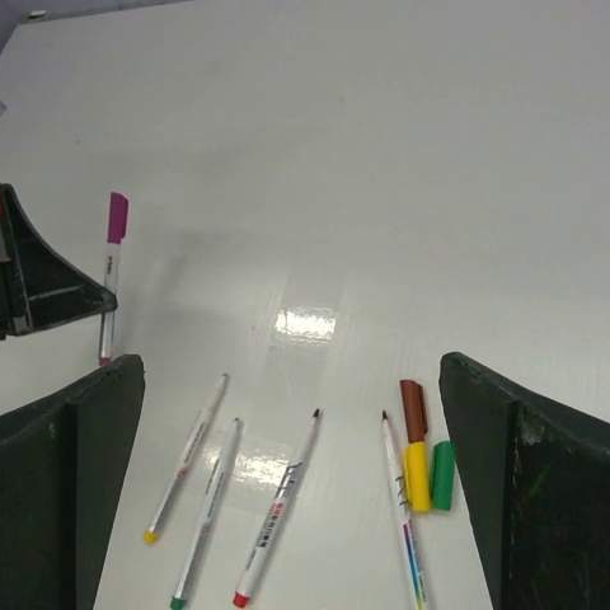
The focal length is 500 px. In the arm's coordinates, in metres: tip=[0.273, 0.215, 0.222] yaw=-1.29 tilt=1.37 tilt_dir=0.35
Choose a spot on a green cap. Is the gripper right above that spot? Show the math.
Green cap: at (442, 479)
Spot straight below the gripper: (397, 469)
Error right in the image ≈ 0.028 m
Error up in the image ≈ -0.008 m
Image right, in the arm's axes = (cos(yaw), sin(yaw)) = (cos(-1.29), sin(-1.29)) = (0.277, -0.961)
Image up, in the arm's axes = (-sin(yaw), cos(yaw)) = (0.961, 0.277)
Move = error right × image right + error up × image up = 0.028 × (0.277, -0.961) + (-0.008) × (0.961, 0.277) = (0.000, -0.029) m
Goal = tip + move = (0.273, 0.215) + (0.000, -0.029) = (0.273, 0.186) m
Length of the move = √(0.000² + (-0.029)²) = 0.029 m
Lined up (within 0.02 m)? 0.029 ≥ 0.02, so no
